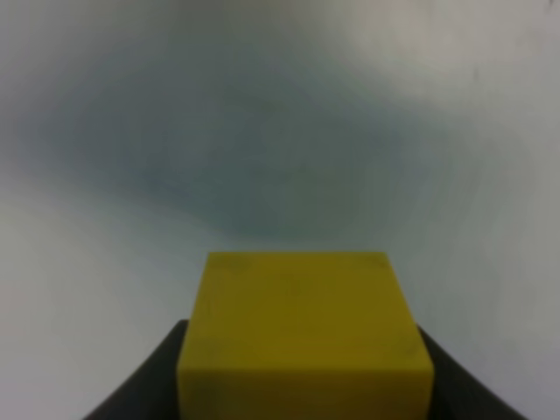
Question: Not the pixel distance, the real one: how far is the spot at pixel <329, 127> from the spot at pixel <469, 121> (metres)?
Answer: Around 0.042 metres, point to point.

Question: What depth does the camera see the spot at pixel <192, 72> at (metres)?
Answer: Somewhere near 0.160 metres.

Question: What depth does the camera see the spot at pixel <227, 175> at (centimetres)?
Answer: Its depth is about 17.3 centimetres.

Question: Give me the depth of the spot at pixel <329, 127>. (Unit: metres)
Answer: It's about 0.164 metres away.

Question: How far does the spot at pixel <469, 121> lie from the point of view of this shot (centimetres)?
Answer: Estimated at 16.0 centimetres.

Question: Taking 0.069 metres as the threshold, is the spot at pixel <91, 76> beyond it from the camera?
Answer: Yes

